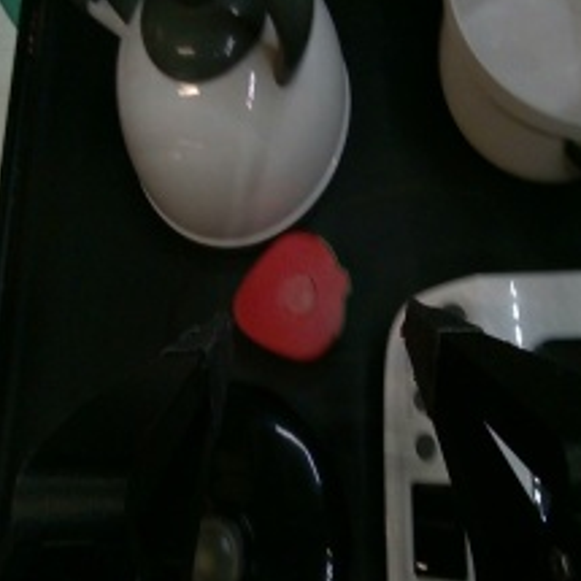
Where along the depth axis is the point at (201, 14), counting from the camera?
Depth: 179mm.
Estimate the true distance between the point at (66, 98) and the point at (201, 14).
roughly 138mm
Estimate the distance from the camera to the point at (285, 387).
About 210mm from the camera.
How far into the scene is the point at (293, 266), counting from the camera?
Somewhere near 206mm.
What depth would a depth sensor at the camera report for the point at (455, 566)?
Estimated at 170mm.
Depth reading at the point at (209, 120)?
190mm or so.
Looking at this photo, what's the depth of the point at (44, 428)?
221mm or so.
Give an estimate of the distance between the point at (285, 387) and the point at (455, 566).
I'd say 93mm.
